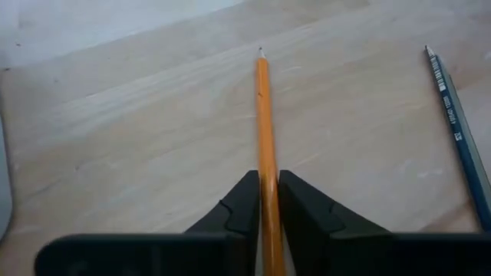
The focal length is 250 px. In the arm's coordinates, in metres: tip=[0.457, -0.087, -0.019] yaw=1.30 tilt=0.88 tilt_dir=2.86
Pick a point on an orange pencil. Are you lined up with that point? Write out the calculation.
Orange pencil: at (263, 107)
Where the gripper would land if lowered straight down: (270, 183)
Gap right in the picture ≈ -0.003 m
Gap up in the picture ≈ 0.032 m
Picture right, in the arm's axes = (cos(yaw), sin(yaw)) = (cos(1.30), sin(1.30)) = (0.267, 0.964)
Picture up, in the arm's axes = (-sin(yaw), cos(yaw)) = (-0.964, 0.267)
Move = gap right × picture right + gap up × picture up = -0.003 × (0.267, 0.964) + 0.032 × (-0.964, 0.267) = (-0.032, 0.006) m
Goal = tip + move = (0.457, -0.087) + (-0.032, 0.006) = (0.425, -0.081) m
Distance to move = √((-0.032)² + 0.006²) = 0.033 m
Lined up (within 0.02 m)? 0.033 ≥ 0.02, so no
